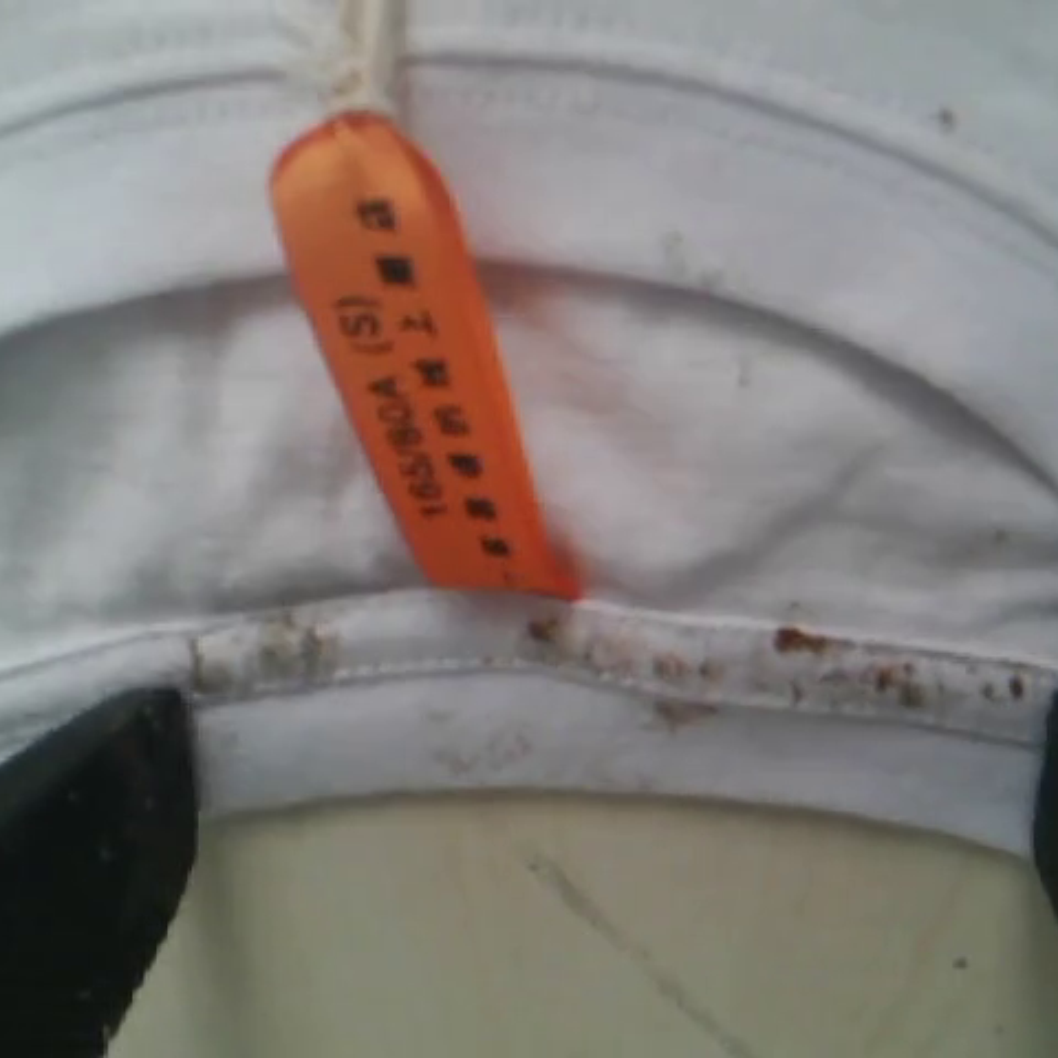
The orange neck tag — real length?
Roughly 4.6 centimeters.
Give me the width of the orange neck tag, please.
My estimate is 1.4 centimeters.
What's the as-the-crow-flies distance from the orange neck tag at pixel (408, 351) to the collar at pixel (640, 684)?
My estimate is 4.4 centimeters.
